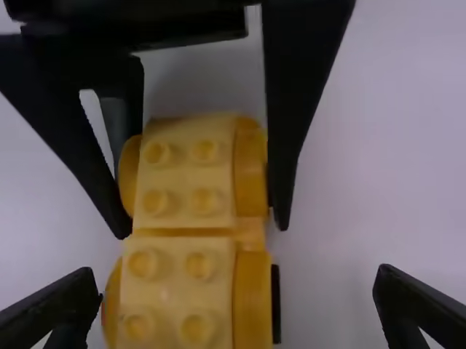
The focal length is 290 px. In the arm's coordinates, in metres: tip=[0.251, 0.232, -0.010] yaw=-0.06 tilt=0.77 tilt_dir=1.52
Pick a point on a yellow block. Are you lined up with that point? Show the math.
Yellow block: at (253, 292)
Where the gripper would land, going straight down: (236, 282)
Error right in the picture ≈ 0.005 m
Error up in the picture ≈ -0.003 m
Picture right, in the arm's axes = (cos(yaw), sin(yaw)) = (cos(-0.06), sin(-0.06)) = (0.998, -0.060)
Picture up, in the arm's axes = (-sin(yaw), cos(yaw)) = (0.060, 0.998)
Move = error right × picture right + error up × picture up = 0.005 × (0.998, -0.060) + (-0.003) × (0.060, 0.998) = (0.005, -0.003) m
Goal = tip + move = (0.251, 0.232) + (0.005, -0.003) = (0.256, 0.229) m
Length of the move = √(0.005² + (-0.003)²) = 0.006 m
Lined up (within 0.02 m)? 0.006 < 0.02, so yes
